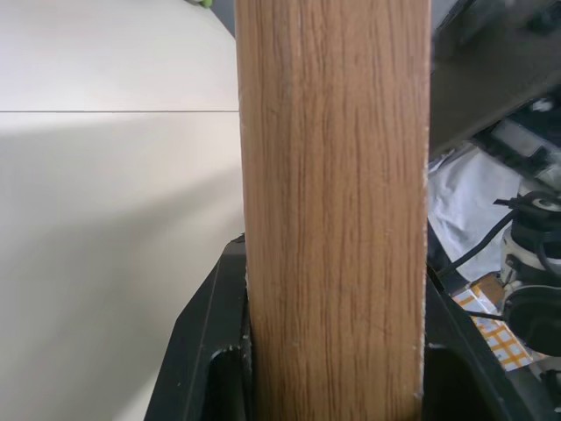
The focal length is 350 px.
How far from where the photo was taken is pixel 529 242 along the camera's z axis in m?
0.262

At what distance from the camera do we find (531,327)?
0.279 meters

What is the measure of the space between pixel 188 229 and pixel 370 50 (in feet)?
0.746

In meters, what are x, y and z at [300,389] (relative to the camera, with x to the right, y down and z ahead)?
(0.003, 0.030, 0.058)

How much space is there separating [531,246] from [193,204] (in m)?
0.267

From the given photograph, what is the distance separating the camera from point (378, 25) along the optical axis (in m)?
0.055

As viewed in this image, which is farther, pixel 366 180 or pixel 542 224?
pixel 542 224

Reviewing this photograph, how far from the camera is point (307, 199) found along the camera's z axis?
0.056m

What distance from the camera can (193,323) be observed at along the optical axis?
64 mm

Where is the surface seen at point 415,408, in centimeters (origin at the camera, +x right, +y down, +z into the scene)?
(2.3, 3.3, 5.8)

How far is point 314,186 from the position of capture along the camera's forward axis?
5.6 cm

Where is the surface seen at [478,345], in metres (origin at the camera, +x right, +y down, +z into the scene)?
(0.036, 0.024, 0.062)

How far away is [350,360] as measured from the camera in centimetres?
5.7

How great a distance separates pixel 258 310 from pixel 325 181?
0.025 meters

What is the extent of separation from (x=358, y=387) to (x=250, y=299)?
23 millimetres

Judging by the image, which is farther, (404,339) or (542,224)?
(542,224)

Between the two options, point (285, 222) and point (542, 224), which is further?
point (542, 224)

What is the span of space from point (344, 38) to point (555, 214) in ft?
0.883

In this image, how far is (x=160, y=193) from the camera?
0.870 feet

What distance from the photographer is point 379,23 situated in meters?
0.055

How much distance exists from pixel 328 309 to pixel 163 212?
220 millimetres
